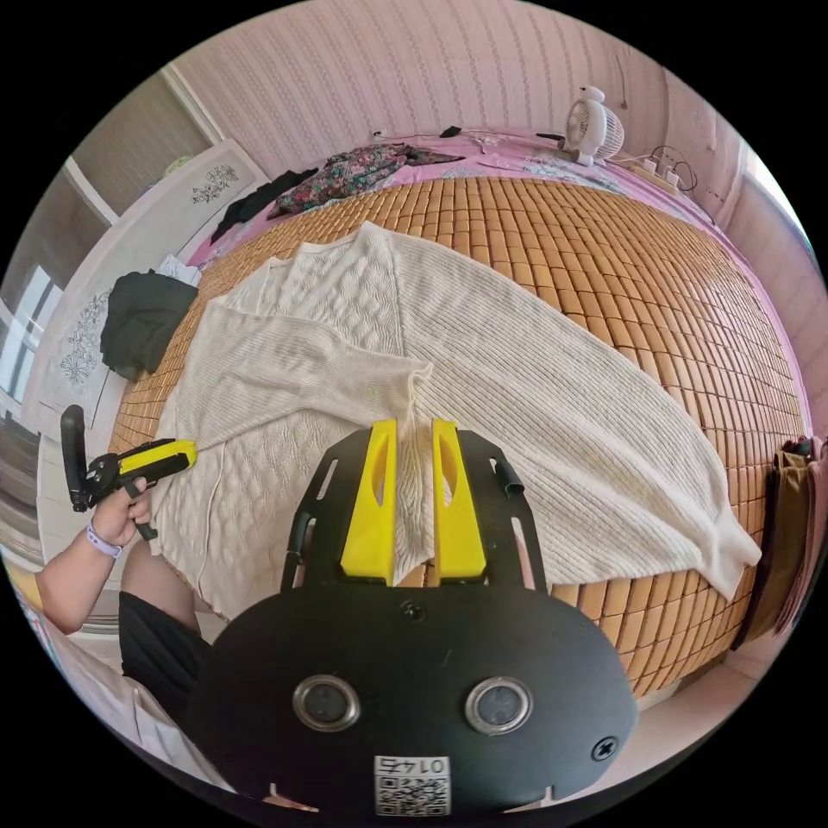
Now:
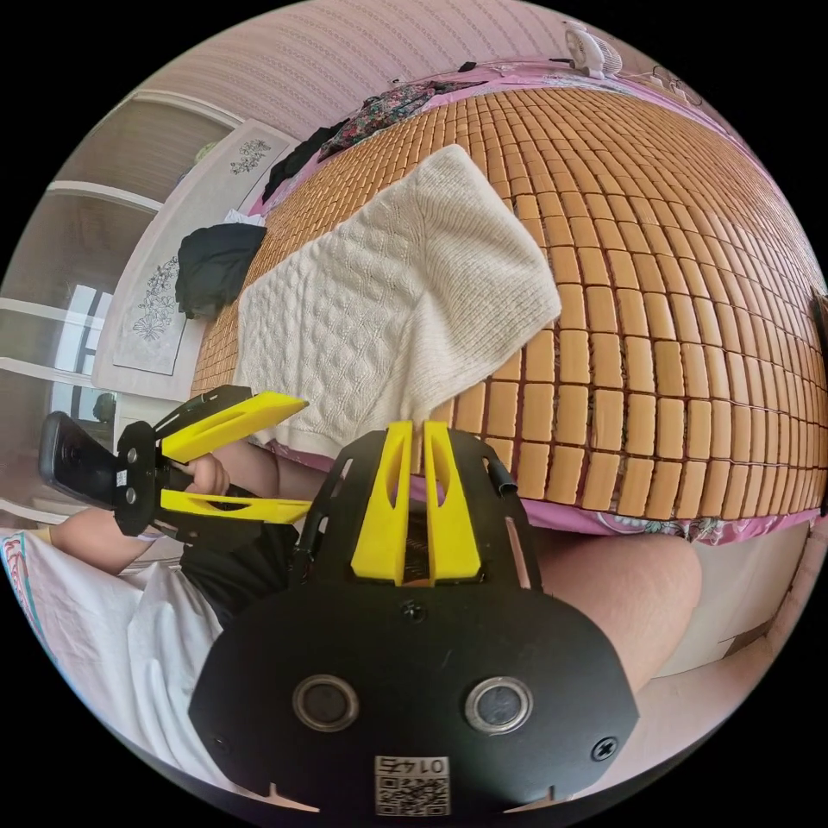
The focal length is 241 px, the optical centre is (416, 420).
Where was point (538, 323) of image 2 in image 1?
hidden
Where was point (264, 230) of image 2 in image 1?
[195, 291]
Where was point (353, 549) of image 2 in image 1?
on the gripper
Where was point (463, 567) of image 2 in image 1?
on the gripper
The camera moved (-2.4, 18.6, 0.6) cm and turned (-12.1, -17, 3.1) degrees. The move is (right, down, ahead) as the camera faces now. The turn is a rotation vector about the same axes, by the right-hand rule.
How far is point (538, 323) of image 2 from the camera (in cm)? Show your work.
Same point in image 1: hidden, so can't triangulate
Depth ≈ 15.5 cm
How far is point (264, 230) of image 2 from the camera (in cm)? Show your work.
Same point in image 1: (195, 291)
Lens distortion: too large to triangulate
Depth ≈ 60.0 cm
